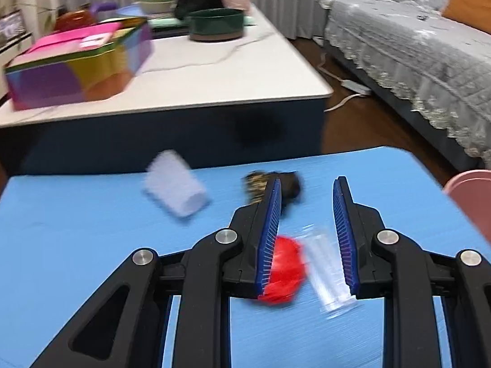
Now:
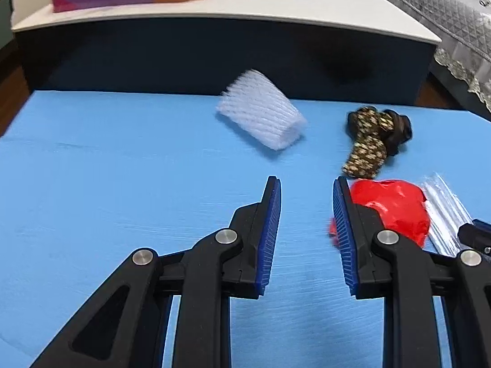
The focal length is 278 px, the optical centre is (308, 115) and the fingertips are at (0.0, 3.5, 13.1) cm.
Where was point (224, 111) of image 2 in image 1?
[147, 188]
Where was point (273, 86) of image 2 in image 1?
[182, 162]
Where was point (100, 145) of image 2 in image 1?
[63, 223]
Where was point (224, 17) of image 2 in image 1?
[134, 112]
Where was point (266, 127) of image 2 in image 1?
[174, 200]
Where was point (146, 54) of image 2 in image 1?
[86, 145]
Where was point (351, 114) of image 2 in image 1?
[244, 179]
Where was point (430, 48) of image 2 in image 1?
[322, 101]
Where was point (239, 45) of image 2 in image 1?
[154, 128]
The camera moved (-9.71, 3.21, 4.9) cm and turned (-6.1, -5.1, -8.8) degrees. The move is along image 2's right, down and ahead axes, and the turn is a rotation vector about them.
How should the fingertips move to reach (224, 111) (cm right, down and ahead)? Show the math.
Match in image 1: (147, 188)
Lens distortion: too large to triangulate
Estimated depth ≈ 26.8 cm
Right of the camera ≈ -8.4 cm
Down from the camera ≈ -0.4 cm
Offset = (right, down, depth) − fingertips = (-8.4, -0.4, 26.8) − (0.0, 3.5, 13.1) = (-8.4, -3.9, 13.7) cm
Between the fingers? no
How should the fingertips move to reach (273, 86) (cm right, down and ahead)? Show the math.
Match in image 1: (182, 162)
Lens distortion: too large to triangulate
Estimated depth ≈ 28.5 cm
Right of the camera = (x − centre x) × depth ÷ focal length = (273 − 308) × 28.5 ÷ 278 = -3.6 cm
Down from the camera = (y − centre y) × depth ÷ focal length = (86 − 115) × 28.5 ÷ 278 = -3.0 cm
Offset = (right, down, depth) − fingertips = (-3.6, -3.0, 28.5) − (0.0, 3.5, 13.1) = (-3.6, -6.5, 15.4) cm
Between the fingers? no
